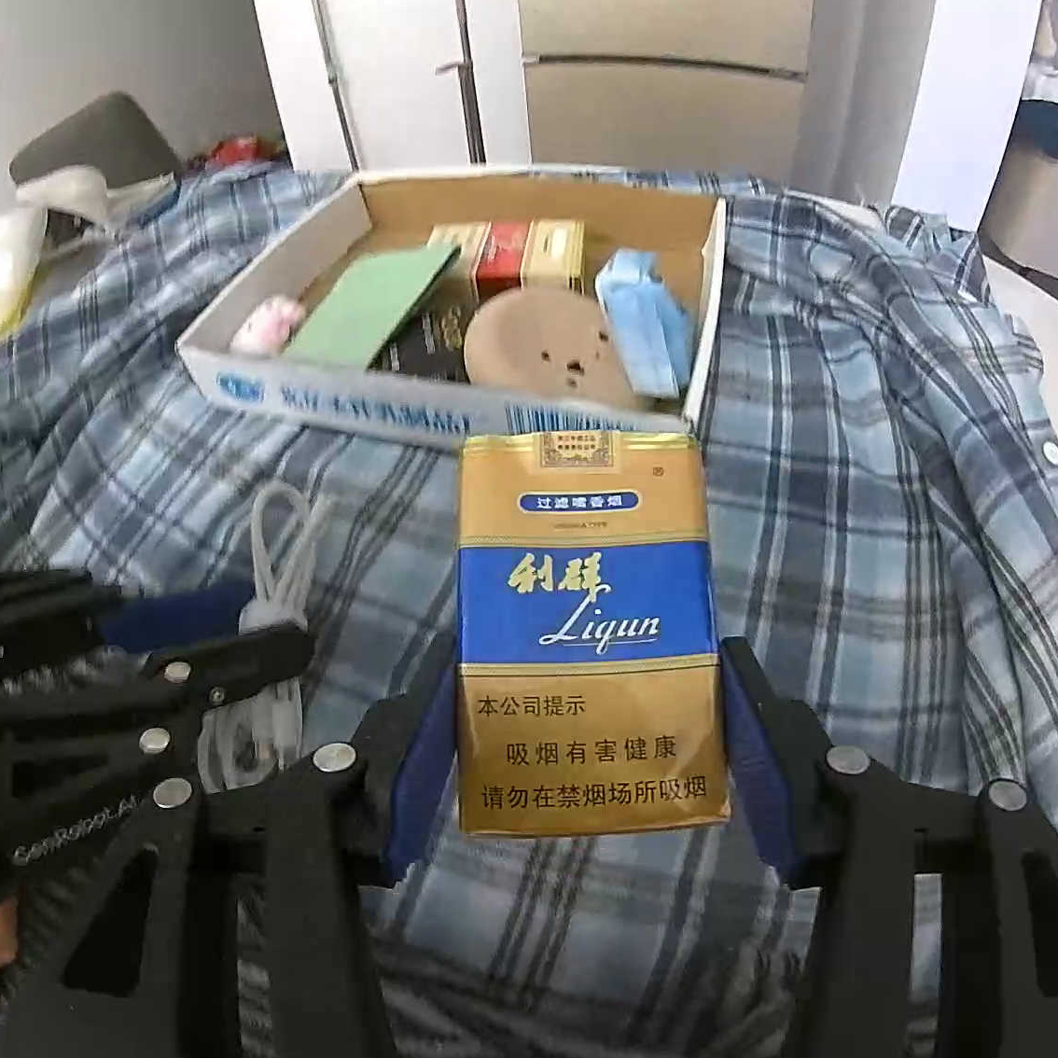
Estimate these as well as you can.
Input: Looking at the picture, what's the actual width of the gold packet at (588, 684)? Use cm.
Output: Approximately 5.1cm.
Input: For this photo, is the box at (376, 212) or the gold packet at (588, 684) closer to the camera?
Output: The gold packet is closer.
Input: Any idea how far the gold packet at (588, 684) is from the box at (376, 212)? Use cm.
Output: About 35.1cm, straight-line.
